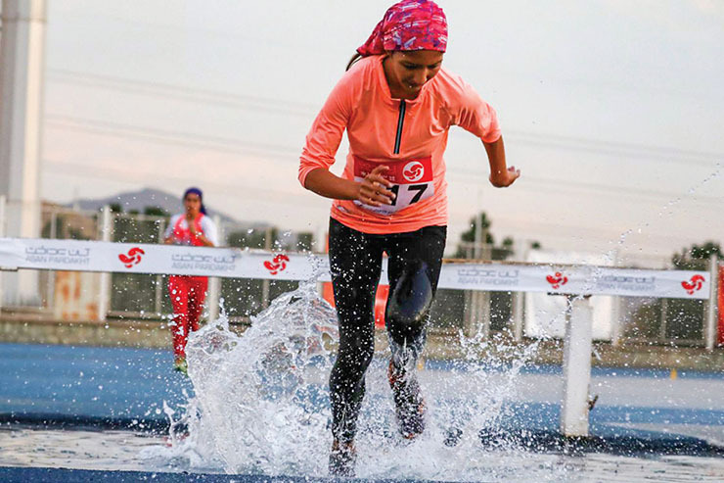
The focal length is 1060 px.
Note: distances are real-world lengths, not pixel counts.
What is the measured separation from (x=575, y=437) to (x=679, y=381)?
756 centimetres

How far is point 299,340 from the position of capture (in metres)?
5.62

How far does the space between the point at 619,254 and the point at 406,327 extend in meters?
13.5

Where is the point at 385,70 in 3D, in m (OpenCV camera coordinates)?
(0.10, -0.72, 4.49)

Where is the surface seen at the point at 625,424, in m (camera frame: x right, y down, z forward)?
(1.96, 1.36, 7.89)

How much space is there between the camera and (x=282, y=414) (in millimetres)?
5410

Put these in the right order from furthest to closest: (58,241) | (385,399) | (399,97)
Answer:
(58,241)
(385,399)
(399,97)

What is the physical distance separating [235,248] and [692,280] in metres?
4.50

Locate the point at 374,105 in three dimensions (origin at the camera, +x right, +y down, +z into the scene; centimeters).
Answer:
(5, -58, 454)

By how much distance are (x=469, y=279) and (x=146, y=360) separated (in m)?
6.54

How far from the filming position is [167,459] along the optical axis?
505 cm

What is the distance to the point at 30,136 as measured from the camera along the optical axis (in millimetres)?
21219

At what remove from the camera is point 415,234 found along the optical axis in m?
4.87

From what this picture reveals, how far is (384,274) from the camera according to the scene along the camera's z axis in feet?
25.6

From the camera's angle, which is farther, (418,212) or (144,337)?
(144,337)

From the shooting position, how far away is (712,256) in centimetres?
1800

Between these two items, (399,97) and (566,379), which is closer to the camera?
(399,97)

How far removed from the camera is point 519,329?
17.6 metres

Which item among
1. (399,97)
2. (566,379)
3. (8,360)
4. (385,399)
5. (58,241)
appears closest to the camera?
(399,97)

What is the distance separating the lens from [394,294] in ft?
15.6

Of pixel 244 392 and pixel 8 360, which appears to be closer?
pixel 244 392

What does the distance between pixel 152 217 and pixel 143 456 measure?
12.2 metres

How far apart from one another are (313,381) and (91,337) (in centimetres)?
831
